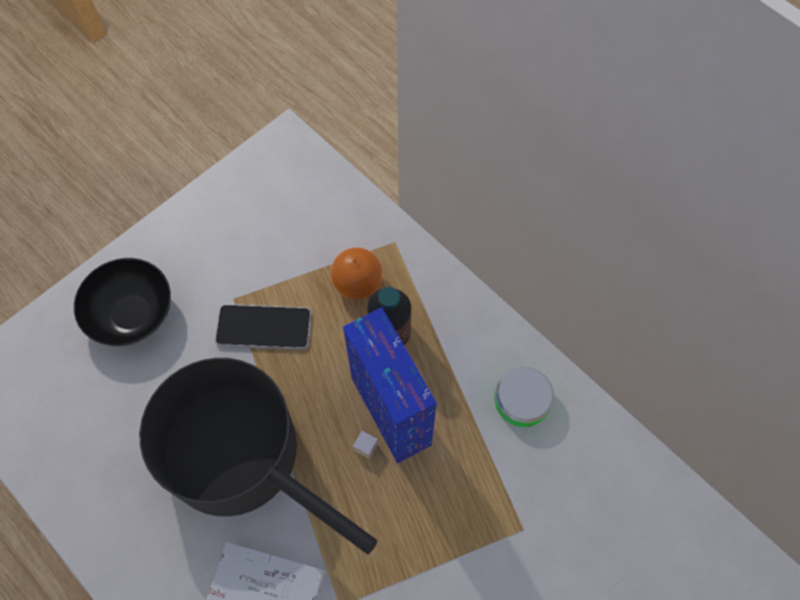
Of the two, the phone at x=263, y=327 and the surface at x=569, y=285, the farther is the surface at x=569, y=285.
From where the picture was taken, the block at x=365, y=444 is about 1.21 metres away.
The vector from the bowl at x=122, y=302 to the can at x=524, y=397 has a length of 0.64 metres.
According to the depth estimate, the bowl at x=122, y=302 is 1.33 metres from the camera.
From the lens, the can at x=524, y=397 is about 1.23 metres away.
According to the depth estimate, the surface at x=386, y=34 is 2.48 metres from the camera.
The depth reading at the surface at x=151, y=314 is 1.32 metres.
